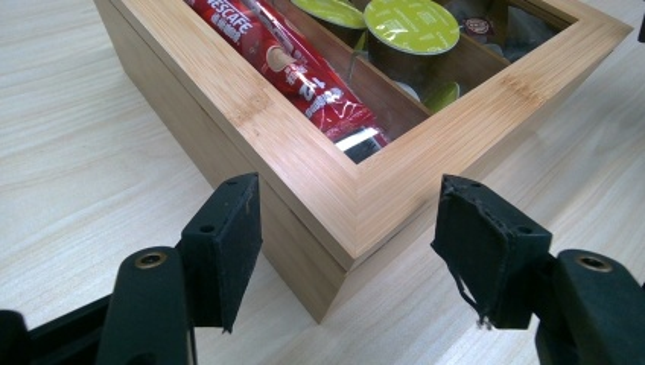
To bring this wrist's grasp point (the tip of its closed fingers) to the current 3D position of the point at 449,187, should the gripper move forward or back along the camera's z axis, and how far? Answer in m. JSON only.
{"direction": "back", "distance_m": 0.024}

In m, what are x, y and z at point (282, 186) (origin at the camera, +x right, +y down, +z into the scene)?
(-0.013, 0.001, 0.105)

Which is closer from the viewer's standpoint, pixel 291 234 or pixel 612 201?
pixel 291 234

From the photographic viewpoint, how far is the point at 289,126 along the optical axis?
11.9 centimetres

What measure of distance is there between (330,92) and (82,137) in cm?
17.1

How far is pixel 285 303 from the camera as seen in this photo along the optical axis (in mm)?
167

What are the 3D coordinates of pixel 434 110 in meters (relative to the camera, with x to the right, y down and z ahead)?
(0.063, -0.041, 0.186)

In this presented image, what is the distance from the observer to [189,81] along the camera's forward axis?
0.422 feet

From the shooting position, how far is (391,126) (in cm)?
16.0

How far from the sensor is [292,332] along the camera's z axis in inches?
6.31

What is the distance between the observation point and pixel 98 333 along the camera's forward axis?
0.06 meters

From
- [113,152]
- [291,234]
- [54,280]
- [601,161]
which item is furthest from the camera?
[601,161]

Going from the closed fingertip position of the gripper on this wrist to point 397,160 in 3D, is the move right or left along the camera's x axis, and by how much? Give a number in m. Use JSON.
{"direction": "right", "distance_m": 0.018}

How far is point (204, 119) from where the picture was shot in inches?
5.72

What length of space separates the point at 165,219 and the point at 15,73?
17.0cm

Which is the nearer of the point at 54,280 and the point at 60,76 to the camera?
the point at 54,280

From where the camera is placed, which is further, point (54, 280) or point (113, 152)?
point (113, 152)

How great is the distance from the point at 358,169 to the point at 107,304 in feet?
0.26

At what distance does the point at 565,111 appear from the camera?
28.0cm

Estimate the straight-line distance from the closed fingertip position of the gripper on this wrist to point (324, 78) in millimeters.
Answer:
64

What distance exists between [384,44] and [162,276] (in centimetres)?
15.4

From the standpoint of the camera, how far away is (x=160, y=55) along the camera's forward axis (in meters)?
0.14

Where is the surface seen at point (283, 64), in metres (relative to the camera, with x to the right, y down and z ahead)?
(-0.018, -0.053, 0.148)

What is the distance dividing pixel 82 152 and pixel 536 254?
0.24m

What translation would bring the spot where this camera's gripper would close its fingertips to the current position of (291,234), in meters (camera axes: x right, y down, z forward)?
(-0.022, 0.013, 0.015)

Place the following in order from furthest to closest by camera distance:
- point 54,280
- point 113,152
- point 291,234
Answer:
1. point 113,152
2. point 54,280
3. point 291,234

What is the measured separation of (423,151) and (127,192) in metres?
0.17
